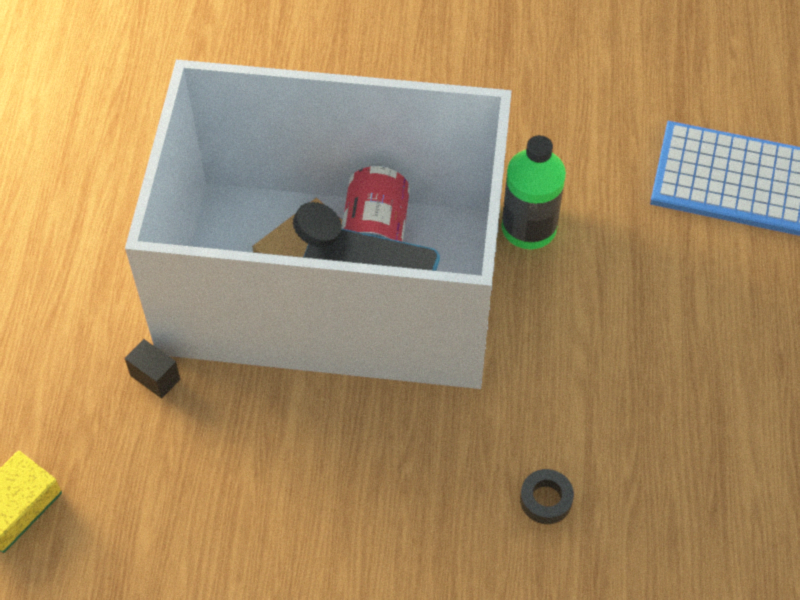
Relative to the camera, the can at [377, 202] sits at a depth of 1.6 m.
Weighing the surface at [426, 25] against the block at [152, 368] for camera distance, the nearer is the block at [152, 368].
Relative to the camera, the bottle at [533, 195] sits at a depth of 1.6 m.
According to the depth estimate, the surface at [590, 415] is 1.6 m from the camera.
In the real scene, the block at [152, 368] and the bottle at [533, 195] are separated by 0.5 m, point to point.
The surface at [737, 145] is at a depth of 1.8 m.
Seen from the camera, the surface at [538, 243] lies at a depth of 1.7 m.
